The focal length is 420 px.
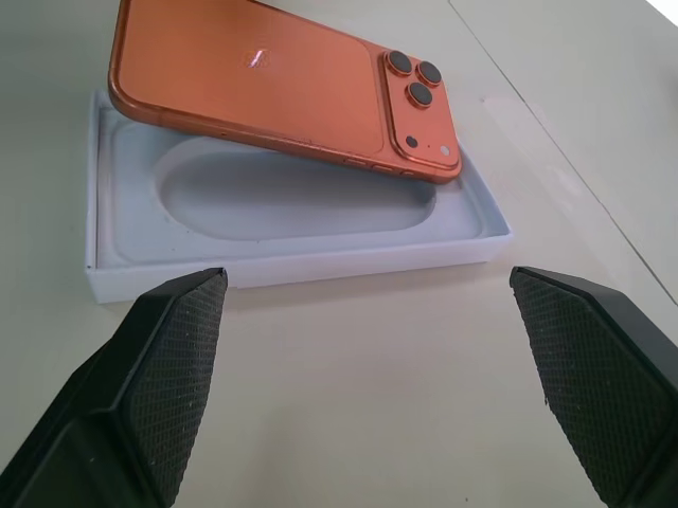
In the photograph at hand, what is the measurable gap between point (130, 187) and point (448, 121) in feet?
0.538

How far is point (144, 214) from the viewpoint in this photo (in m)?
0.166

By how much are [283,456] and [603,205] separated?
0.274m

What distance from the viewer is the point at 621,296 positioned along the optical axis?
73 millimetres

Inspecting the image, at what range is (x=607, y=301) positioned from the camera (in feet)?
0.235

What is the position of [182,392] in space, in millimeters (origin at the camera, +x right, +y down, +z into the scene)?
(-26, 24, 73)

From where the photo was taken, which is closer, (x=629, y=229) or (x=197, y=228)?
(x=197, y=228)

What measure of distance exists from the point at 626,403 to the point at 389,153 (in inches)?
6.05

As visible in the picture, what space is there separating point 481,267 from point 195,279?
0.164 m

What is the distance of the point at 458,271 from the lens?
0.682 feet

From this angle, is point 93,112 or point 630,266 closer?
point 93,112

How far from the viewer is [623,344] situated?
63mm

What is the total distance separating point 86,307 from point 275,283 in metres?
0.068

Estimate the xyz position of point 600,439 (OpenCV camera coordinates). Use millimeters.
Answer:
(44, 31, 69)

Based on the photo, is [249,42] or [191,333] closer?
[191,333]

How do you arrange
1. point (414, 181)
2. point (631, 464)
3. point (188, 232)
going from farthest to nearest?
point (414, 181) → point (188, 232) → point (631, 464)

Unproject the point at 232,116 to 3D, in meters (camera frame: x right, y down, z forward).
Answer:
(-0.039, -0.053, 0.160)

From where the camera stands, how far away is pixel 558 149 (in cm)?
31.1

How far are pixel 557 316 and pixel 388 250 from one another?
107 mm

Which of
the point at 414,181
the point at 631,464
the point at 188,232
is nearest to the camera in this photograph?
the point at 631,464

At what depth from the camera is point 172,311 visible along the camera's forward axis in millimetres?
70

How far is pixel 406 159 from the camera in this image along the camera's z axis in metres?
0.203

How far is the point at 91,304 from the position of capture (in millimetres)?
145
